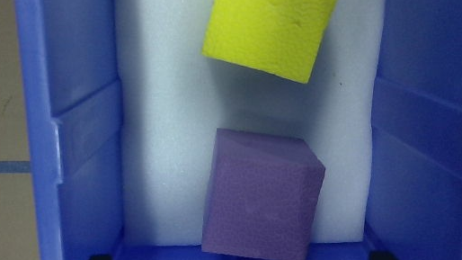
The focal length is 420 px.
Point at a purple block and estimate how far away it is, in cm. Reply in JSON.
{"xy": [267, 177], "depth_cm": 22.8}
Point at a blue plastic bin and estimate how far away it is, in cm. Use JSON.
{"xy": [429, 201], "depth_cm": 21.3}
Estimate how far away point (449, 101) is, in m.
0.20
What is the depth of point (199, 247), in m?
0.30
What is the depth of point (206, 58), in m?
0.27
